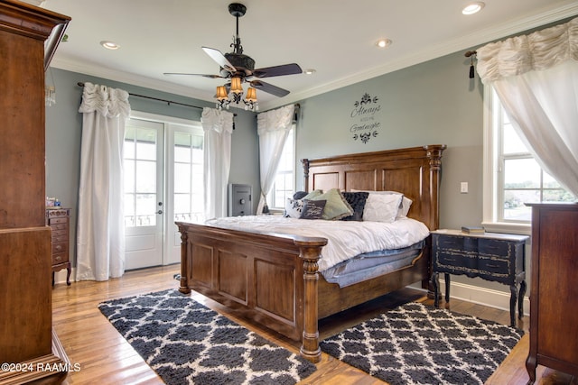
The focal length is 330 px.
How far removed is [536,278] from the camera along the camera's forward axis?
1890 millimetres

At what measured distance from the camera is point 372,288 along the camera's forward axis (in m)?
2.92

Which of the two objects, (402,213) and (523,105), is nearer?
(523,105)

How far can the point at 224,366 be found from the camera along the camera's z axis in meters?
2.08

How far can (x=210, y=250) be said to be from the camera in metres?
3.21

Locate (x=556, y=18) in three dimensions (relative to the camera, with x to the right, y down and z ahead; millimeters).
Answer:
(2318, -1509, 2859)

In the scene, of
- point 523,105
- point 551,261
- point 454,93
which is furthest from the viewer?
point 454,93

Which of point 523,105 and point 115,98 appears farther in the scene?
point 115,98

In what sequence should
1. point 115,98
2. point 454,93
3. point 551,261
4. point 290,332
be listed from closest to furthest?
point 551,261
point 290,332
point 454,93
point 115,98

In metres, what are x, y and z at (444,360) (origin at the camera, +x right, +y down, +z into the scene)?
(1.02, 1.09, 2.15)

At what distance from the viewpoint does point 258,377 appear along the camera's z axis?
1.96 m

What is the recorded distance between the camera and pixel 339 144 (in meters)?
4.76

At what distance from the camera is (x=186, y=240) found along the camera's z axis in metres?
3.61

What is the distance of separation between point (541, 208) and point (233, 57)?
2407 mm

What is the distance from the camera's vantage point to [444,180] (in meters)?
3.62

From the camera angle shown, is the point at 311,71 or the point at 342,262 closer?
the point at 342,262

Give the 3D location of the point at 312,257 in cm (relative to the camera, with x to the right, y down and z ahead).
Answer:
(16, 43, 218)

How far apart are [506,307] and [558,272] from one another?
5.30 ft

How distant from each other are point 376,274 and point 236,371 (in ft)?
4.78

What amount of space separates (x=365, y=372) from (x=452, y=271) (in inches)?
60.6

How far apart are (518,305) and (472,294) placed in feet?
1.62

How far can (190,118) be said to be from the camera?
5.28 meters

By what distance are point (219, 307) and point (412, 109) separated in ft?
10.1
